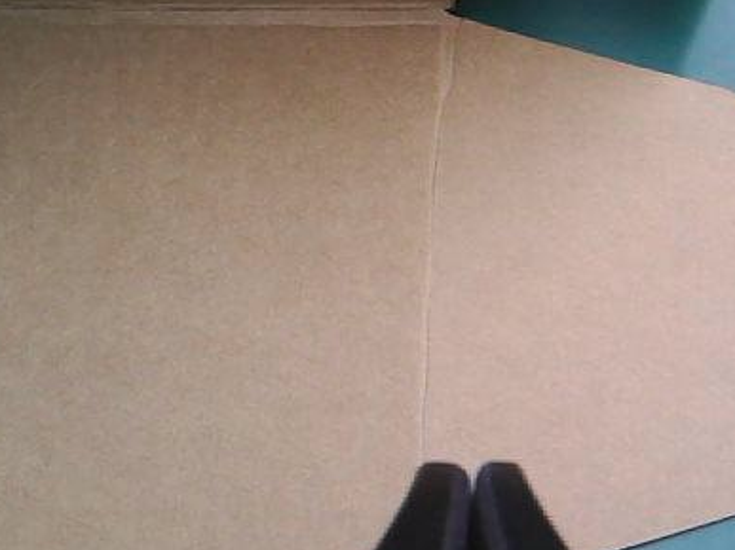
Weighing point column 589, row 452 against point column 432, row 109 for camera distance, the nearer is point column 589, row 452.
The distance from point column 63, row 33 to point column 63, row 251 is 0.08 metres.
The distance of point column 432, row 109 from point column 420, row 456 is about 0.11 metres.
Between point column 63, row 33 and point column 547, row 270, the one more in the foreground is point column 547, row 270.
